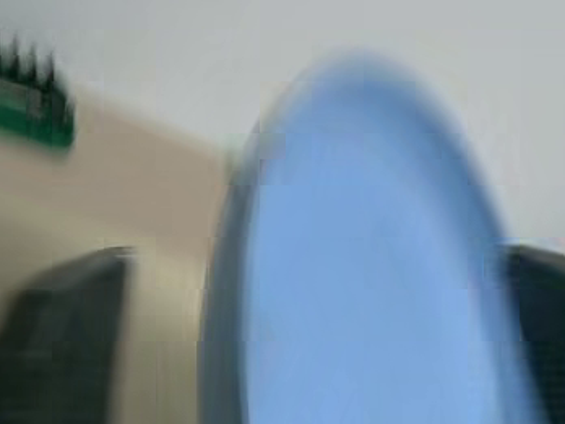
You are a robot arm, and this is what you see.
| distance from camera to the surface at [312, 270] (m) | 0.170 |
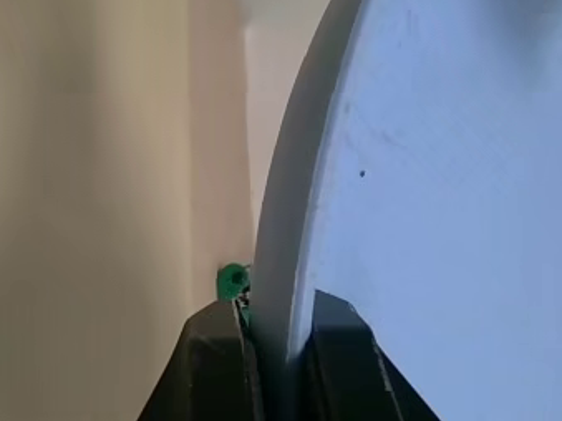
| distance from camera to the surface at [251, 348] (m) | 0.075 |
